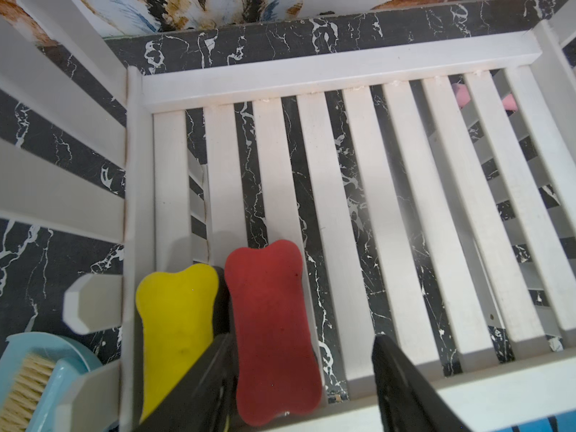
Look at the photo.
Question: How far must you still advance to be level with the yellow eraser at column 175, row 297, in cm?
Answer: 1.9

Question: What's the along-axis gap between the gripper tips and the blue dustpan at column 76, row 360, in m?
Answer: 0.075

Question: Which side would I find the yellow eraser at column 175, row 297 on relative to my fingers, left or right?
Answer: left

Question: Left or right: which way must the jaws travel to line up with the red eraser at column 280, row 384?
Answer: left

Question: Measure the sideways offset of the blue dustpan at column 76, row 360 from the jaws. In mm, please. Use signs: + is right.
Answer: -207

